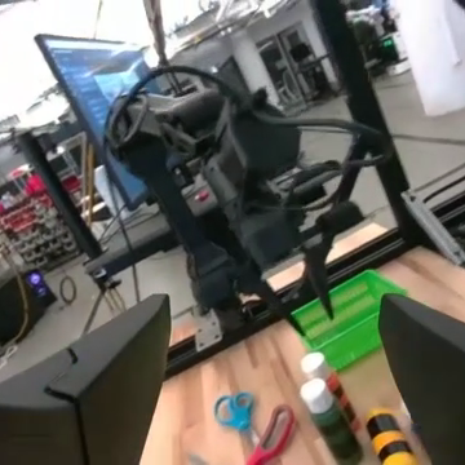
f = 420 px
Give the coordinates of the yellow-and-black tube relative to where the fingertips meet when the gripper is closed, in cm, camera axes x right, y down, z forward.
[13.5, 17.9, 29.5]
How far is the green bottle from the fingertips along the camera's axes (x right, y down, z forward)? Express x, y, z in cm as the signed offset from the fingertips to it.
[8.2, 16.6, 30.6]
